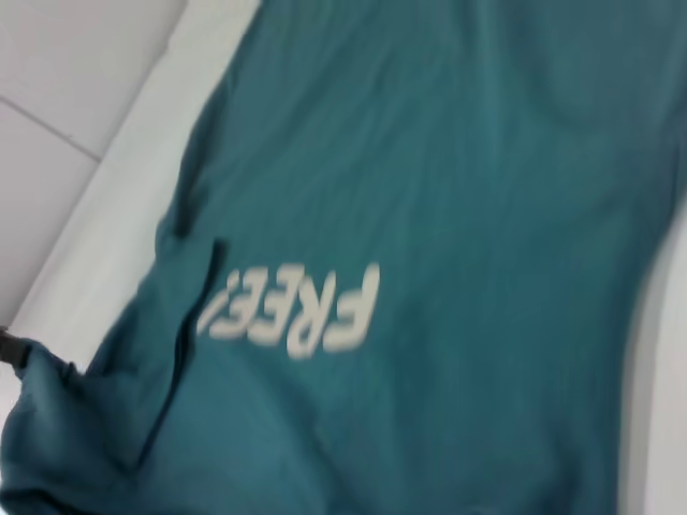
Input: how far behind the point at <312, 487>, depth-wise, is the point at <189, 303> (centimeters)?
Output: around 18.1 centimeters
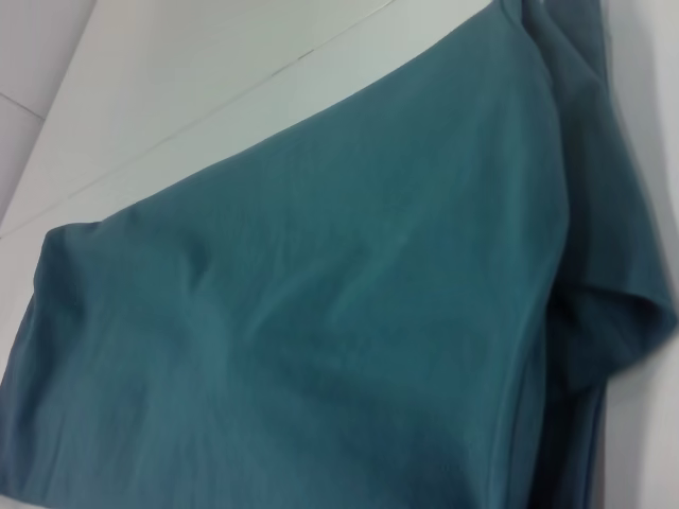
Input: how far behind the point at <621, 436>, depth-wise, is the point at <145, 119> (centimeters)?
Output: around 43.6 centimeters
